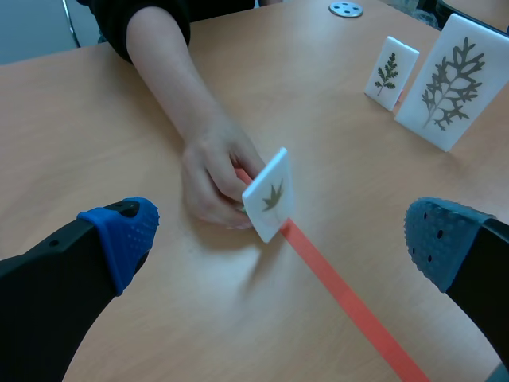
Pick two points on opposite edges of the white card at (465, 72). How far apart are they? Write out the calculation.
Real span: about 14.7 cm
Opposite edges: (428, 140), (489, 30)
Span in pixels = sqrt((489 - 428)^2 + (140 - 30)^2) = 126 px
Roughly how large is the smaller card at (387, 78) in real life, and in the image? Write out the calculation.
Real span: about 8.8 cm
Opposite edges: (377, 101), (403, 44)
Span in pixels = sqrt((403 - 377)^2 + (101 - 44)^2) = 63 px
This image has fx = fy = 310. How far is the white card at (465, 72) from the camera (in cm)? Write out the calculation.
Depth = focal length * real span / span in pixels = 310 * 14.7 / 126 = 36.2 cm
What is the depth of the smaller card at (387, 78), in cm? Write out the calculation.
Depth = focal length * real span / span in pixels = 310 * 8.8 / 63 = 43.3 cm
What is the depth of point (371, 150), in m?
0.411
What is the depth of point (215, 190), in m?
0.311
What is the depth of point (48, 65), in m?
0.477
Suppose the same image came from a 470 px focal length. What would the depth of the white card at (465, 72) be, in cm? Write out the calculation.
Depth = focal length * real span / span in pixels = 470 * 14.7 / 126 = 54.8 cm
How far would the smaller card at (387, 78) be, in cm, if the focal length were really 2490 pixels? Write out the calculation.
Depth = focal length * real span / span in pixels = 2490 * 8.8 / 63 = 347.8 cm
